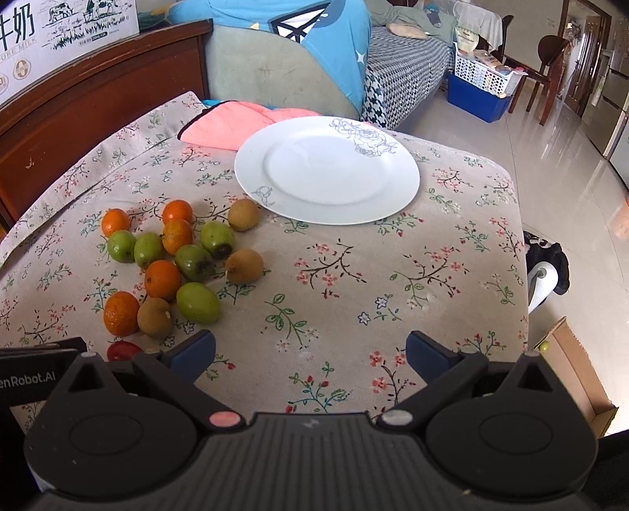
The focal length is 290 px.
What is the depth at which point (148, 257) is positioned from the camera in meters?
0.21

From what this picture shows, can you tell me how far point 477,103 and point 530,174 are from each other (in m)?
0.59

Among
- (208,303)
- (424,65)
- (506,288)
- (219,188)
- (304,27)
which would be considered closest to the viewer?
(208,303)

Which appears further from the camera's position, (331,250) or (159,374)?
(331,250)

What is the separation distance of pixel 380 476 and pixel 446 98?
6.534ft

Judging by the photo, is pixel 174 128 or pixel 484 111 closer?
pixel 174 128

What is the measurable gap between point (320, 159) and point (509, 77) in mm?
1518

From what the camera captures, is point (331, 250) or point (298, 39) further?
point (298, 39)

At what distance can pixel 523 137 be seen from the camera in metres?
1.29

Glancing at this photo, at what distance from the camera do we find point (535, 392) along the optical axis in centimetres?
5.4

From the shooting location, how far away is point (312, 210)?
26.1 centimetres

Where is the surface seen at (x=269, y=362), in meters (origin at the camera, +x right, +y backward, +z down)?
(-0.027, -0.185, 0.064)

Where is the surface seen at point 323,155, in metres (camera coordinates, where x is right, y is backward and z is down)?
(0.015, -0.327, -0.128)

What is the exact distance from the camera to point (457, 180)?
33.0 centimetres

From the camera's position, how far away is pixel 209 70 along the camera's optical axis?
0.47 m

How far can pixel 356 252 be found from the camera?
0.24 metres

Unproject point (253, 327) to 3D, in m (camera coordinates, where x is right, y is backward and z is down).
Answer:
(-0.040, -0.199, 0.044)

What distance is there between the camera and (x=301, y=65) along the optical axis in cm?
39.8

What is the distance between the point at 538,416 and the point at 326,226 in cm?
22.8

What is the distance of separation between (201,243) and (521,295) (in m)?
0.30

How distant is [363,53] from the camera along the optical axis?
365mm

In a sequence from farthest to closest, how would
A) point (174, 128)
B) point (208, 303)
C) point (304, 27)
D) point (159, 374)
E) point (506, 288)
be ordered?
1. point (174, 128)
2. point (304, 27)
3. point (506, 288)
4. point (208, 303)
5. point (159, 374)

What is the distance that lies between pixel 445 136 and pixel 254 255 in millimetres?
1273
